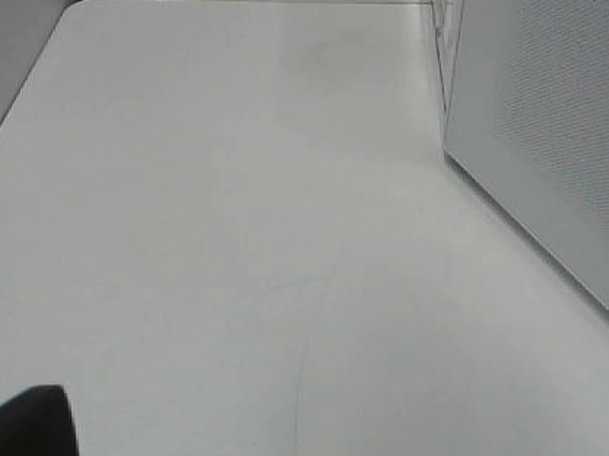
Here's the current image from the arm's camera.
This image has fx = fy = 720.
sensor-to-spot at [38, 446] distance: 11.0 centimetres.
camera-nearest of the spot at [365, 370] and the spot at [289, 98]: The spot at [365, 370].
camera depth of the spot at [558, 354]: 42.3 centimetres.
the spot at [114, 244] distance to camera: 50.2 centimetres.
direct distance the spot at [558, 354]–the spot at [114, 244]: 29.8 centimetres.
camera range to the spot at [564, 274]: 46.7 centimetres.
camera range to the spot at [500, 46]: 43.7 centimetres.
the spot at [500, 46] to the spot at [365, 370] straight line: 21.4 centimetres.
